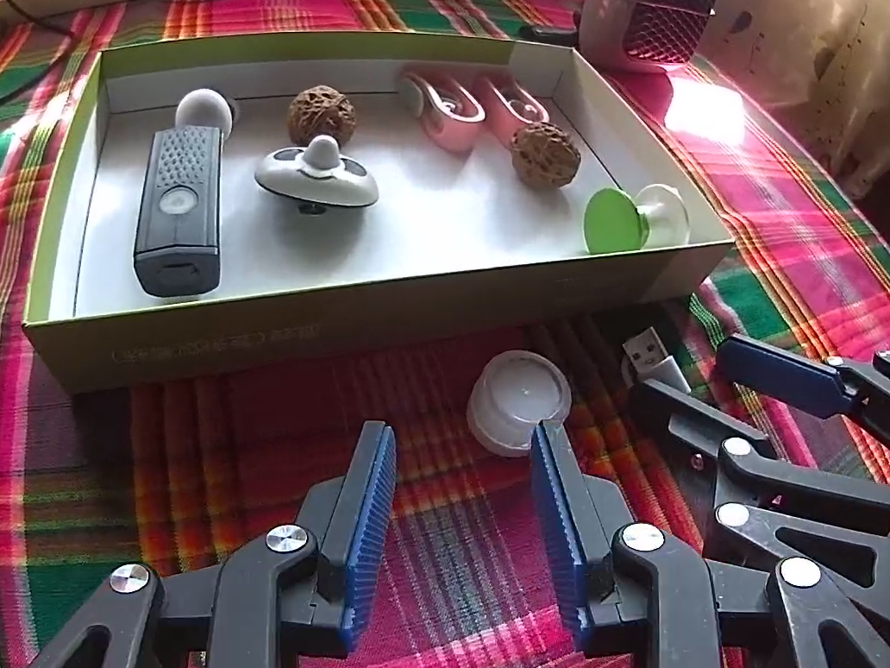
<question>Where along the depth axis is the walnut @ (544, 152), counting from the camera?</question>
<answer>Its depth is about 0.213 m.</answer>
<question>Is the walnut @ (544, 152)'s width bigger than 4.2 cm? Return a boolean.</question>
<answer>False</answer>
